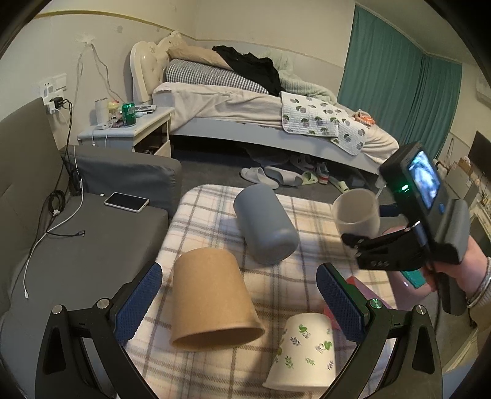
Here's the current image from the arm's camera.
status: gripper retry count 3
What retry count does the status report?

The gripper retry count is 3.

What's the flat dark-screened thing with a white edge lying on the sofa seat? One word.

Phone

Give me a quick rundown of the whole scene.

It's a bedroom with an unmade bed at the back, a grey sofa on the left and green curtains by the far wall. In front is a surface under a plaid cloth with several cups on it, and a hand on the right holds a black gripper device with a lit screen.

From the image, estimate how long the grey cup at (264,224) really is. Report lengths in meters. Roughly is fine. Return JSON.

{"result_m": 0.12}

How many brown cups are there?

just one

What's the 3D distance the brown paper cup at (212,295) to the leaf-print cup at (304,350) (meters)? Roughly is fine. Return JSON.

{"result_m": 0.10}

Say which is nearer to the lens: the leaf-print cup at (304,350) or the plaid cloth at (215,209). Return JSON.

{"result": "leaf-print cup"}

